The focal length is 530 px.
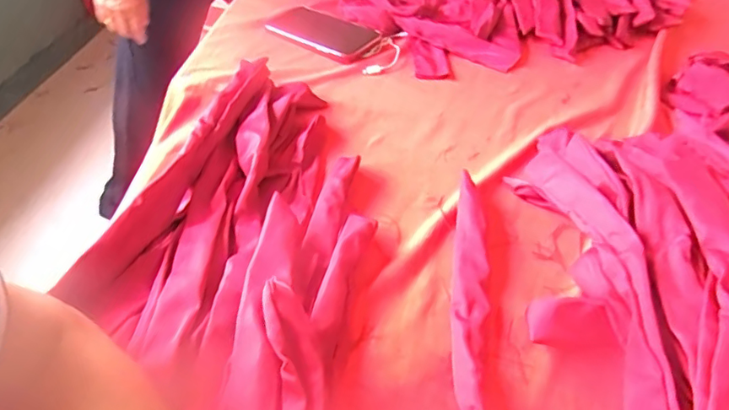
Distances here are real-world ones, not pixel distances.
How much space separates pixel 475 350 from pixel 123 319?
248mm

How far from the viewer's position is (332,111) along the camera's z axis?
588 mm

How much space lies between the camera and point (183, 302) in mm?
374

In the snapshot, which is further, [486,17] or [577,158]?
[486,17]

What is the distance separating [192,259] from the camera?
1.318 feet

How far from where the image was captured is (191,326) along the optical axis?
361mm

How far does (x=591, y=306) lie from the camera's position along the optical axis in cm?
37.1

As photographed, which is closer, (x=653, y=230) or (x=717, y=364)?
(x=717, y=364)

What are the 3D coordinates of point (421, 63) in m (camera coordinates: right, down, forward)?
(0.073, -0.182, 0.687)

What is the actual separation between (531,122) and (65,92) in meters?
2.106

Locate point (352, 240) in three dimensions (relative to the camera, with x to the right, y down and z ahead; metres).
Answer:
(-0.010, 0.028, 0.414)

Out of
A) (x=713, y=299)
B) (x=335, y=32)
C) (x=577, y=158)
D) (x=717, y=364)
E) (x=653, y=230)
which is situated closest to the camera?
(x=717, y=364)

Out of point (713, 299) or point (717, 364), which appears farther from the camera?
point (713, 299)

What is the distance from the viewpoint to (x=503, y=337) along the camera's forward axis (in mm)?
382

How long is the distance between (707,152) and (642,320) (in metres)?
0.205

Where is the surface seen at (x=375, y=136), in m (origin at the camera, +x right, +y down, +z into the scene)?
(0.012, -0.073, 0.567)

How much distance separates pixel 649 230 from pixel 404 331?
0.654 ft

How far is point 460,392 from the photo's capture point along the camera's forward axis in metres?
0.334

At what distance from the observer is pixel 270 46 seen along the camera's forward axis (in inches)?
27.51

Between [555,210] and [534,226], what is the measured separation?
0.030 m

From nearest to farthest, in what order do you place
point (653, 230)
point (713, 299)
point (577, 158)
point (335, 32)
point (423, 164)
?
point (713, 299)
point (653, 230)
point (577, 158)
point (423, 164)
point (335, 32)

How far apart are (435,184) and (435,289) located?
132 mm

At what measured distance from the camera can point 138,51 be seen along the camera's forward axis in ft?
4.057
